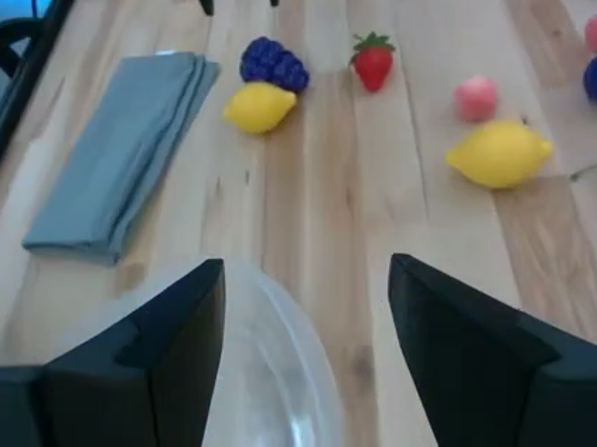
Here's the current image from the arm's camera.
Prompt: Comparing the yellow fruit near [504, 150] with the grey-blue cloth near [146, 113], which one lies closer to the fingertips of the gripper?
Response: the yellow fruit

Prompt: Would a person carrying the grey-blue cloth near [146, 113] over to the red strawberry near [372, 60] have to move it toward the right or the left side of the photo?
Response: right

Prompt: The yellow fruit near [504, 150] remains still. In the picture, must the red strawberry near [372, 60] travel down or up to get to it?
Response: down

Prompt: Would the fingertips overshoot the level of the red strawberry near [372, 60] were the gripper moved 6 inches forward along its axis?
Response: no

